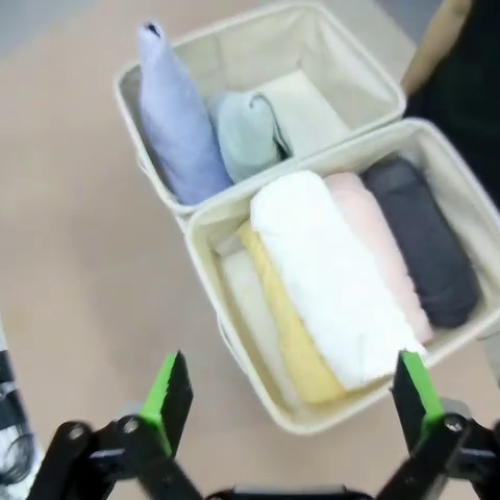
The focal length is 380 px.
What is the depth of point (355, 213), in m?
0.400
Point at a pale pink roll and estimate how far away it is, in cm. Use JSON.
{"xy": [358, 205], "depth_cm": 40.2}
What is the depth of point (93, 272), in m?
0.461
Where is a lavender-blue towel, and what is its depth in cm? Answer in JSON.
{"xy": [175, 120], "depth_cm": 38.2}
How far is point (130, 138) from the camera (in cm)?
51.4
